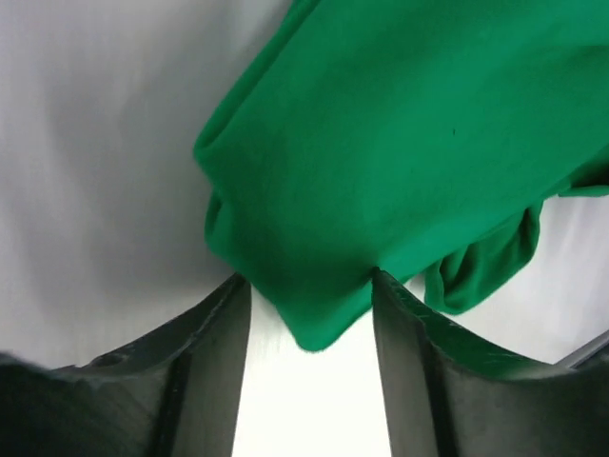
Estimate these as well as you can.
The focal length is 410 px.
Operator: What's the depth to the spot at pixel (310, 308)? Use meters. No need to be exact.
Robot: It's 0.15 meters away.
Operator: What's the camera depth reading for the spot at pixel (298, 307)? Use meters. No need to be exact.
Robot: 0.15 meters from the camera.
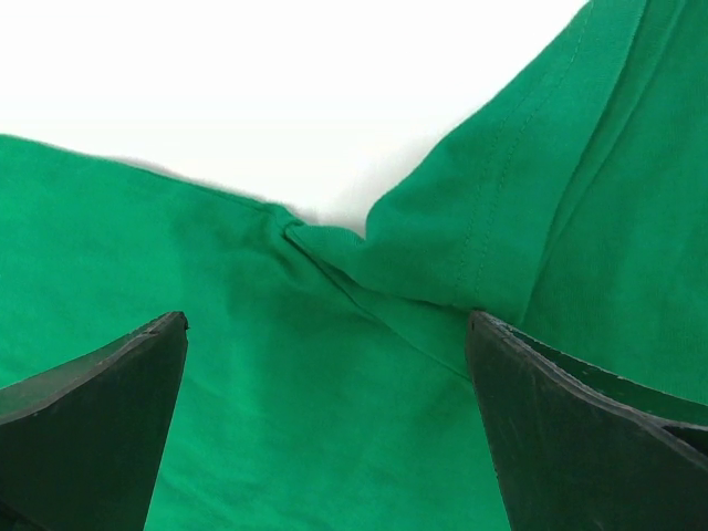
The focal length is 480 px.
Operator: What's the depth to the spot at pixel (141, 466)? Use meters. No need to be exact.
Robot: It's 0.11 meters away.
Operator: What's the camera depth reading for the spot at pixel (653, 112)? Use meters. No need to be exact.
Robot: 0.15 meters from the camera.
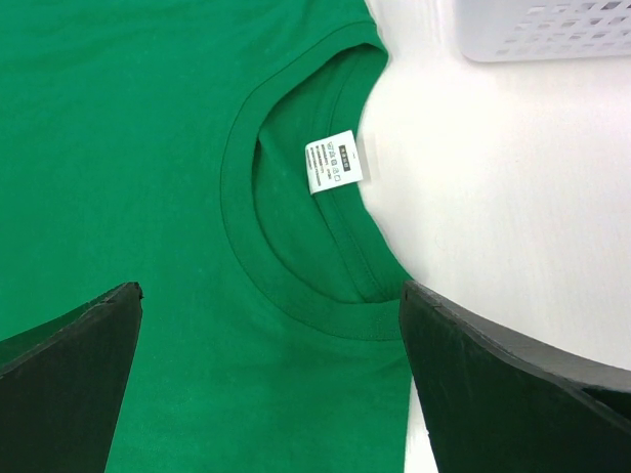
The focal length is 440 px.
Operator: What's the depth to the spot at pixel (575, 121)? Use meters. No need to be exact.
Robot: It's 0.27 meters away.
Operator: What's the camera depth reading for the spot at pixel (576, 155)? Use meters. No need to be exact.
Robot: 0.26 meters from the camera.
